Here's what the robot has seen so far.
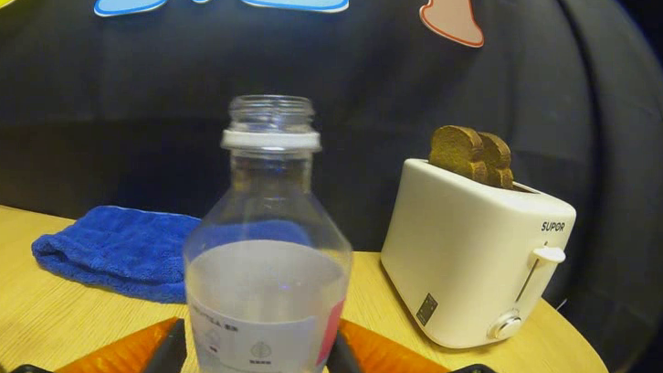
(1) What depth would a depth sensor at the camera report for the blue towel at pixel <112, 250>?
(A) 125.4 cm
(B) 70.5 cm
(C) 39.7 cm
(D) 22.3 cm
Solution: D
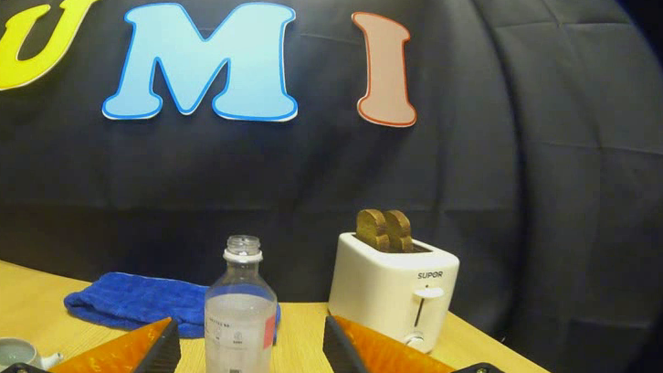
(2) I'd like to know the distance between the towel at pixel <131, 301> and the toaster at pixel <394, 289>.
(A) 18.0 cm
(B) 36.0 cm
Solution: B
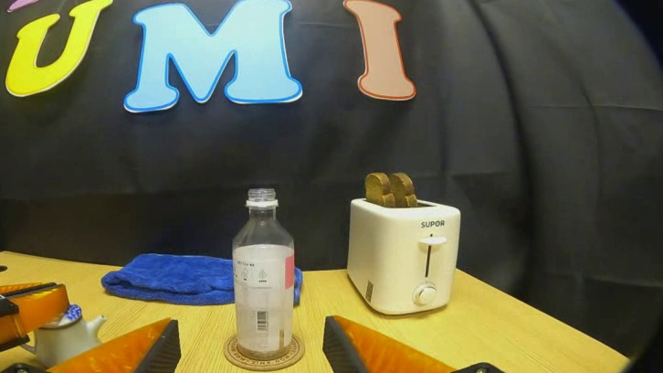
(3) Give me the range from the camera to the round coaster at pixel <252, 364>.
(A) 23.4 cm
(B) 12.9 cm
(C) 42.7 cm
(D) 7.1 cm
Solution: A
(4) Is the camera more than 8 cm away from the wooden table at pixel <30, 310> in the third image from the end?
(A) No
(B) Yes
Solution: B
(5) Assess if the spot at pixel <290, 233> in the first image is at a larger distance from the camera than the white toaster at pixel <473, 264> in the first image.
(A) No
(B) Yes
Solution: A
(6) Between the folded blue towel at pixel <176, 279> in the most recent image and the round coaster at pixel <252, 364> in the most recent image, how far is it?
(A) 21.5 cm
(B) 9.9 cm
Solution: A
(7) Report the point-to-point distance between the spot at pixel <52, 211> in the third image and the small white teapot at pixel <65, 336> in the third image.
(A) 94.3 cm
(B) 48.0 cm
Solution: B
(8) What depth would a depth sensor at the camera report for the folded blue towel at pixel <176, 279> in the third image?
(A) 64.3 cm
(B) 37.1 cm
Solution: B
